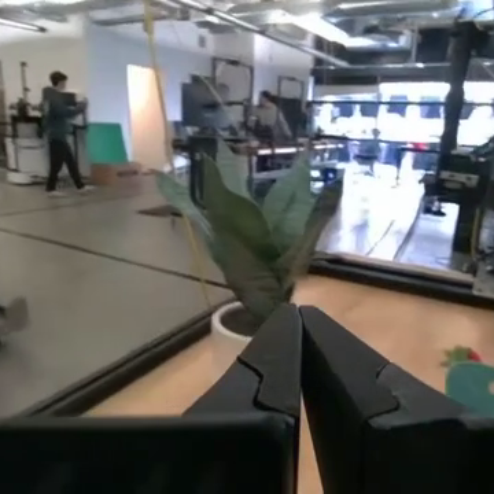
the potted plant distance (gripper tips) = 26.4 cm
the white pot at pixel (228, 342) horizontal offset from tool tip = left 4.1 cm
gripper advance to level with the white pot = 25.5 cm
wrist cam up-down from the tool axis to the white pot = down 16.0 cm
